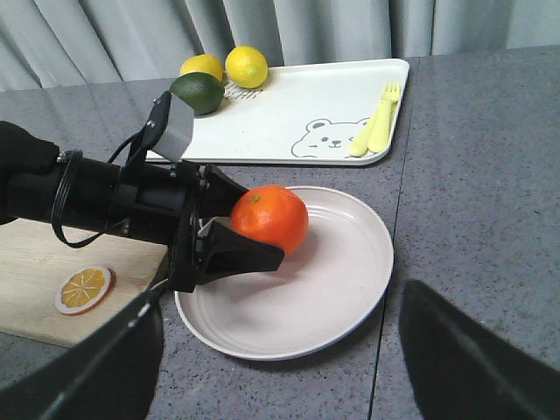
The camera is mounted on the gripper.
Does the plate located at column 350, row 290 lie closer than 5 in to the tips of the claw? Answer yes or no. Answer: no
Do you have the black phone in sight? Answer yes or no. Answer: no
